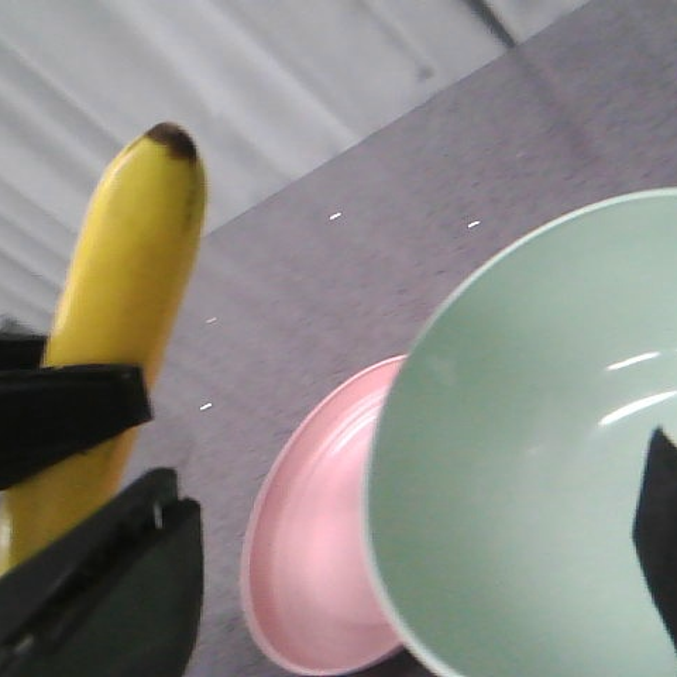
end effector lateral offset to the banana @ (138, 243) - left by 8.2 centimetres
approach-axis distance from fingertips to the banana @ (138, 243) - 10.6 centimetres
